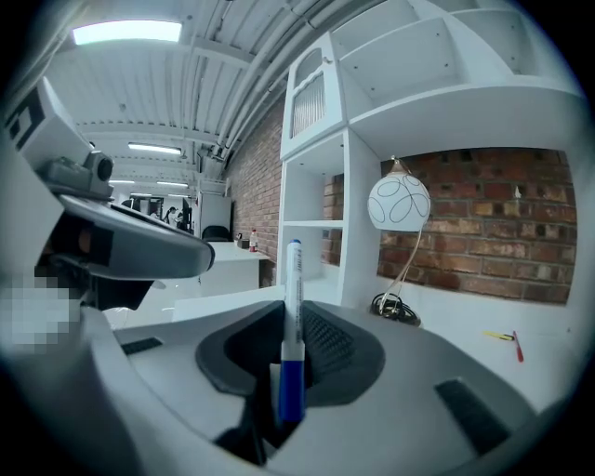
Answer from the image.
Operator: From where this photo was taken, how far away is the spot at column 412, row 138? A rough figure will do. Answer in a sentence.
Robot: Measured from the camera, the spot at column 412, row 138 is 0.28 metres away.
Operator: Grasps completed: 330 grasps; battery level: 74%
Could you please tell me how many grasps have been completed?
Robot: 330 grasps have been completed.
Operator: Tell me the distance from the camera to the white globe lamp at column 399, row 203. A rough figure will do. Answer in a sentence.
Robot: The white globe lamp at column 399, row 203 lies at roughly 0.21 metres from the camera.
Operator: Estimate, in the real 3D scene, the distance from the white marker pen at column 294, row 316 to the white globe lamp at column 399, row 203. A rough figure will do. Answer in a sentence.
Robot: The estimated distance from the white globe lamp at column 399, row 203 to the white marker pen at column 294, row 316 is 0.24 metres.
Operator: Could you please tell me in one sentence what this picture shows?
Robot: It is a wide-angle view from a gripper holding a marker upright, with a white desk and shelving unit against a brick wall beyond it.
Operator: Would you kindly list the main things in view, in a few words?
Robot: Gripper, marker, globe lamp, shelves, desk, cable, brick wall.
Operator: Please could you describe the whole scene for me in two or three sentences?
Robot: The photo looks out over a grey and black gripper into an indoor workspace with a white ceiling and bright strip lights. On the right, a white shelving unit stands by a red-brown brick wall, with a patterned round lamp hanging below a shelf and a coil of cable beneath it. More white furniture can be seen further back on the left.
